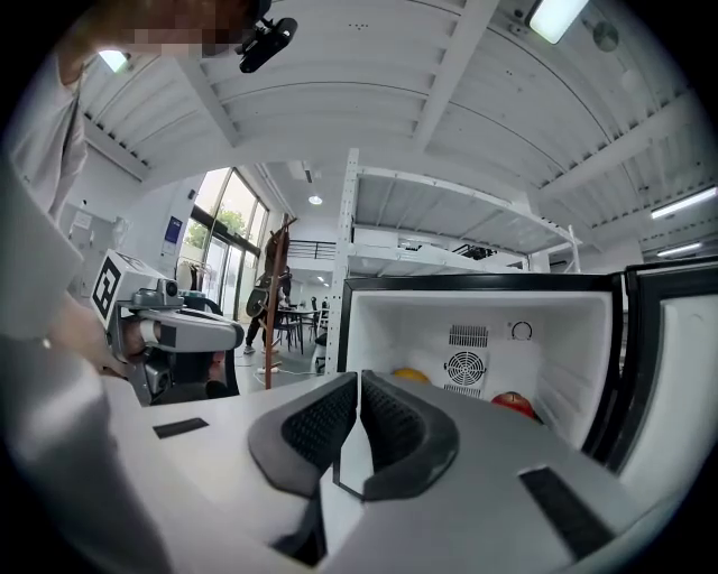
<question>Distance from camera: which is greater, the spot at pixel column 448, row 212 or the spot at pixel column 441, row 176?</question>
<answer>the spot at pixel column 441, row 176</answer>
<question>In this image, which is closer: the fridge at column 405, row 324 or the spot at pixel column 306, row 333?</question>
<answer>the fridge at column 405, row 324</answer>
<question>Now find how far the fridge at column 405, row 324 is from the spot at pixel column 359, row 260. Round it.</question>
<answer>about 0.4m</answer>
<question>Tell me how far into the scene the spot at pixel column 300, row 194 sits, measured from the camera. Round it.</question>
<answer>about 5.1m</answer>
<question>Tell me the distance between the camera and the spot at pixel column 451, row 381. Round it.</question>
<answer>about 0.3m</answer>
